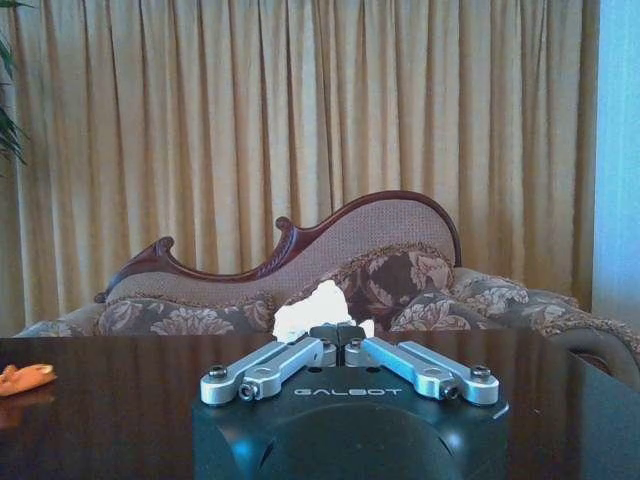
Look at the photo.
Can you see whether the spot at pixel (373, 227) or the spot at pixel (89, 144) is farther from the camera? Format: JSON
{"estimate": "spot at pixel (89, 144)"}

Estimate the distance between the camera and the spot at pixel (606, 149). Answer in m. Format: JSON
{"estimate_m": 1.83}

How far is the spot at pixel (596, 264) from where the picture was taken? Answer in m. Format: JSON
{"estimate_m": 1.91}

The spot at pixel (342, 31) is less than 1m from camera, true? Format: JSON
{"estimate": false}

